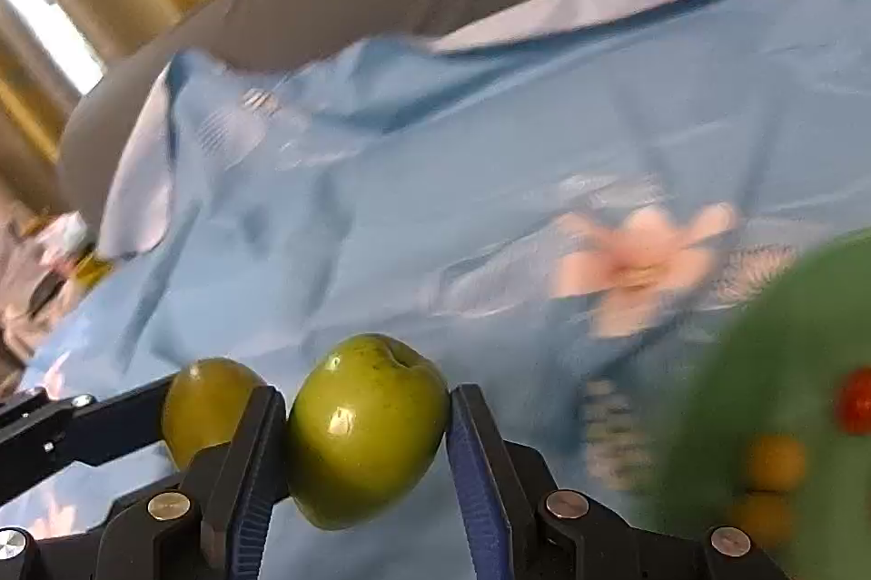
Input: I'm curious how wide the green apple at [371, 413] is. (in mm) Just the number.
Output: 31
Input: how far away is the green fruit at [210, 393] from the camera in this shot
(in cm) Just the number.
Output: 15.0
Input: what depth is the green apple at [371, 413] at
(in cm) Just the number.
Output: 10.7
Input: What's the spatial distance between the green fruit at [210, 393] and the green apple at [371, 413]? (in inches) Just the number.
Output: 2.5
